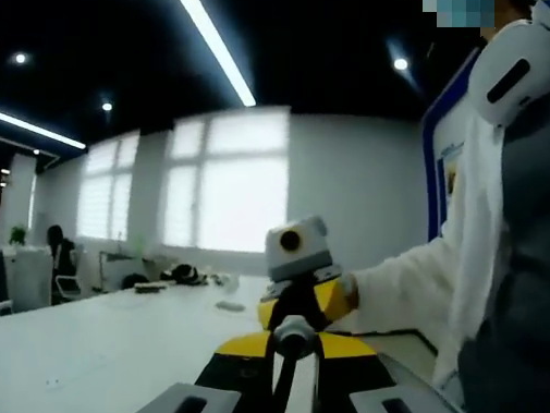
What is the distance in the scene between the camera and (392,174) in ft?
7.65

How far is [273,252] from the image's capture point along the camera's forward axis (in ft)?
0.87

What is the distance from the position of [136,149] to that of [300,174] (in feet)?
8.09

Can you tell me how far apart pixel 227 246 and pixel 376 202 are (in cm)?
173.3

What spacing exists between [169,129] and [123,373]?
3.13 m

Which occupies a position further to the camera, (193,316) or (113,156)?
(113,156)

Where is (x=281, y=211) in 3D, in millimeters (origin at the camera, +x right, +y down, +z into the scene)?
(70, 58, 2501)

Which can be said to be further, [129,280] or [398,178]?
[398,178]

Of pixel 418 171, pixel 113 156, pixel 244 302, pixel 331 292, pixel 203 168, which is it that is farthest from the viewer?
pixel 113 156

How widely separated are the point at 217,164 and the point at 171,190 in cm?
70.0

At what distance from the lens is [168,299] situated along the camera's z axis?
1150 mm

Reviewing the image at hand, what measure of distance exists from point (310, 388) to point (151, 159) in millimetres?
3253

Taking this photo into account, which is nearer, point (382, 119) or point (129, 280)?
point (129, 280)

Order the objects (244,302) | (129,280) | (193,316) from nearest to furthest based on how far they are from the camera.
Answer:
(193,316) < (244,302) < (129,280)

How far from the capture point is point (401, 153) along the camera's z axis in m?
2.35

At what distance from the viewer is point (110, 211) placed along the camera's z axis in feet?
9.53

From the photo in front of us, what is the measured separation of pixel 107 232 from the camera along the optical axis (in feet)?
9.42

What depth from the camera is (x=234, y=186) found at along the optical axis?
8.618 feet

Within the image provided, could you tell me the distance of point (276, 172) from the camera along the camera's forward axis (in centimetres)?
256.6

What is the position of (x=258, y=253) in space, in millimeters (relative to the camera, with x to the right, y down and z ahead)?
(-182, 510, 2488)

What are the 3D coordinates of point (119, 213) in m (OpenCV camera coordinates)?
(-2.325, 0.034, 2.871)

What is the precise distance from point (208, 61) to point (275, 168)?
148.2 cm

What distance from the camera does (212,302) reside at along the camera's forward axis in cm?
119.0
